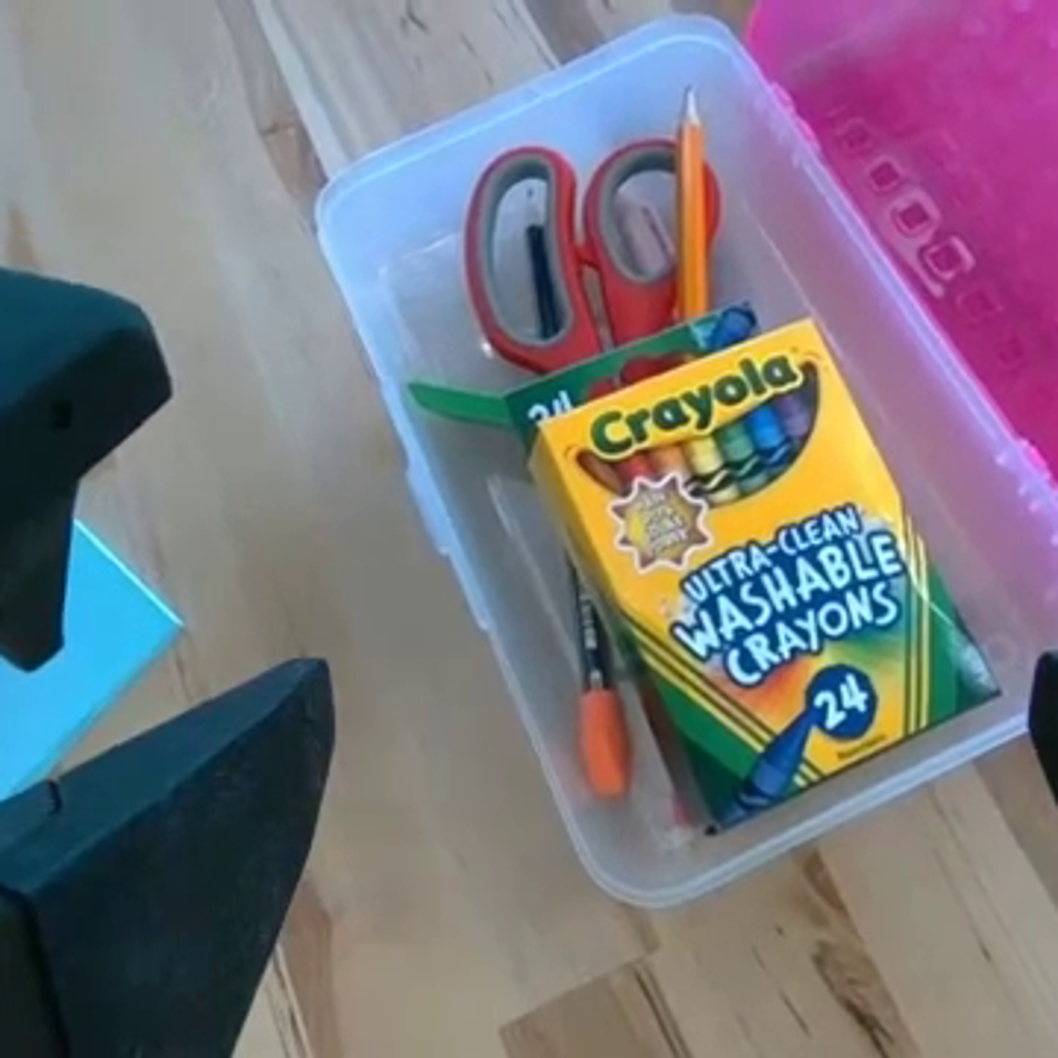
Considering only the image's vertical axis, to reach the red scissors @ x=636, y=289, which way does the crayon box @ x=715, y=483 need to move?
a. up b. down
a
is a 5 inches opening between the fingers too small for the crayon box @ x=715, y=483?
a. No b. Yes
a
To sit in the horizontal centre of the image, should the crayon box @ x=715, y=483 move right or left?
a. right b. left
b
